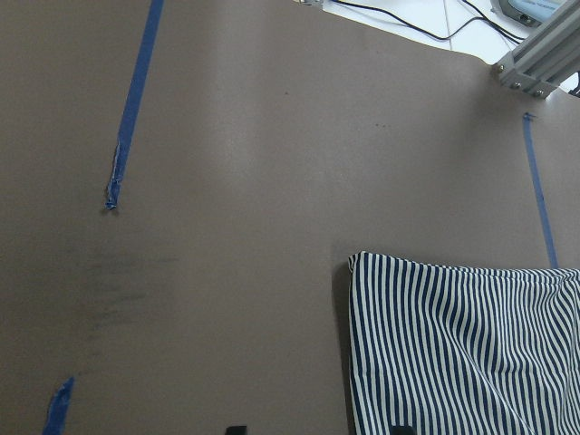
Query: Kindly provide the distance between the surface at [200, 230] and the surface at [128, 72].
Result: It's about 14 centimetres.
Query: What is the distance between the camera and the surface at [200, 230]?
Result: Approximately 30 centimetres.
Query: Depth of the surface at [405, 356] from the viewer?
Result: Somewhere near 32 centimetres.
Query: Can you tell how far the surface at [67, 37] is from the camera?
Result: 32 centimetres or so.
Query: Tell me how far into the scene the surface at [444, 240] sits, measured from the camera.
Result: I'd say 37 centimetres.
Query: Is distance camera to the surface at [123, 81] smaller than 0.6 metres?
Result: yes
